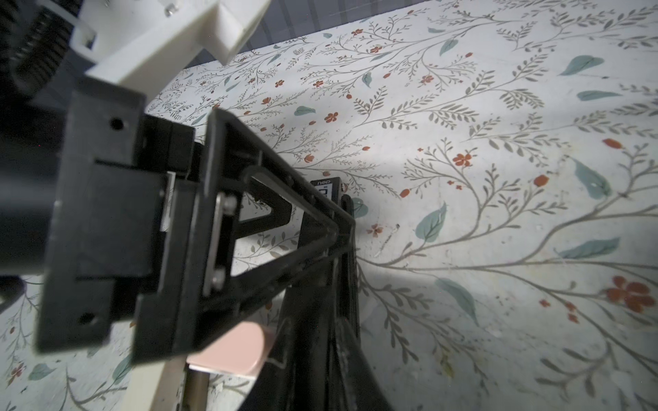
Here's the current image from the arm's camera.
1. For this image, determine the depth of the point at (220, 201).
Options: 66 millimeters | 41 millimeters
66 millimeters
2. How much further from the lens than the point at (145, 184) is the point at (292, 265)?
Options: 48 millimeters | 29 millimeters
29 millimeters
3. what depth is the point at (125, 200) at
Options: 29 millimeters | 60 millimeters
60 millimeters
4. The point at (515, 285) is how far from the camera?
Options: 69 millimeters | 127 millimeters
127 millimeters
